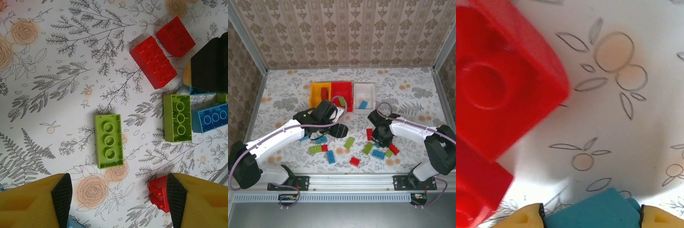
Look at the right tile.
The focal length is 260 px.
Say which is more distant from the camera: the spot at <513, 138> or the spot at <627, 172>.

spot at <627, 172>

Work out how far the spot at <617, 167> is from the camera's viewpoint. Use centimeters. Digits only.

9.8

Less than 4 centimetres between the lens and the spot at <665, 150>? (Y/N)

N.

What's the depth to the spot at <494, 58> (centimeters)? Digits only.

6.4

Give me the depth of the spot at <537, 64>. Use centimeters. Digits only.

6.1

